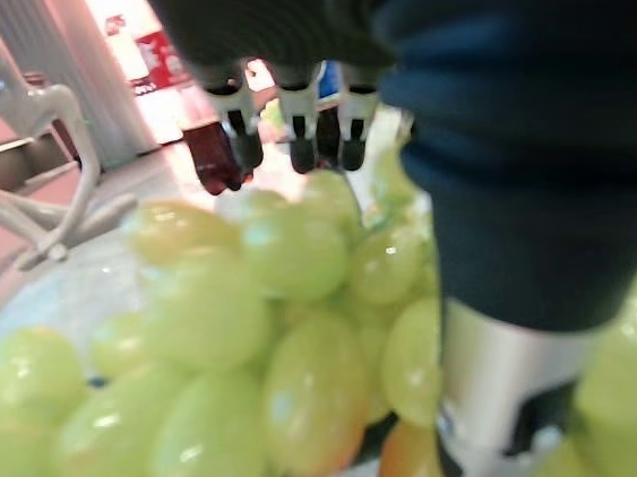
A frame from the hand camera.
what is distance between pixel (318, 52) and pixel (329, 9)
Answer in centimetres. Digits only. Answer: 2
Can you estimate how far pixel (360, 425) is from pixel (62, 444) in centimetres? Digits only. Answer: 9
So how far away from us is pixel (62, 444) in this picture in centimetres? Digits only. Answer: 11
camera to pixel (329, 9) distance pls
Answer in centimetres. Digits only. Answer: 7
Report the depth value at pixel (318, 52). Answer in centimetres. Digits only. Answer: 8
Please tell me whether pixel (174, 324) or pixel (304, 182) is farther from the camera. Answer: pixel (304, 182)
Find the depth of pixel (428, 450). Answer in centimetres. Digits only. Answer: 10
Work out how far pixel (360, 425) is from the camera's viewpoint. Answer in centimetres. Digits only. Answer: 11
